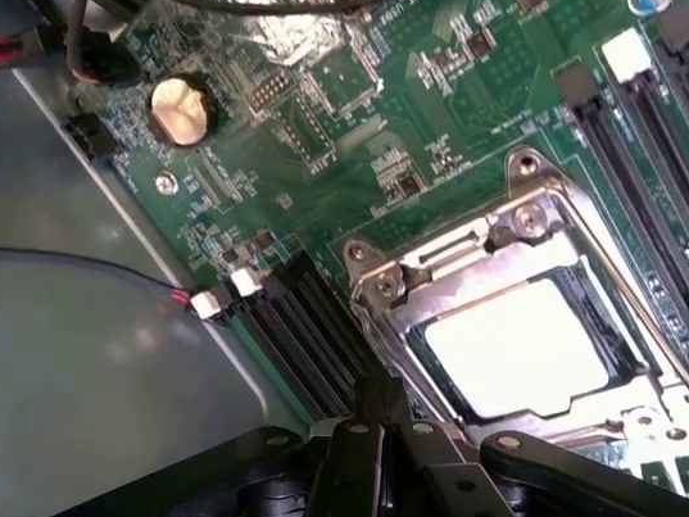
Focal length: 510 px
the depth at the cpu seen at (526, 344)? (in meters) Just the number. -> 0.147
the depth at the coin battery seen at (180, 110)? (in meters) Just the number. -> 0.154
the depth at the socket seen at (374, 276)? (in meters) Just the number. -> 0.157
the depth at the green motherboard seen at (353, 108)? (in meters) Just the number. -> 0.142
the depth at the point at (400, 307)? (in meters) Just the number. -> 0.156
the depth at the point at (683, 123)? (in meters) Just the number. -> 0.116
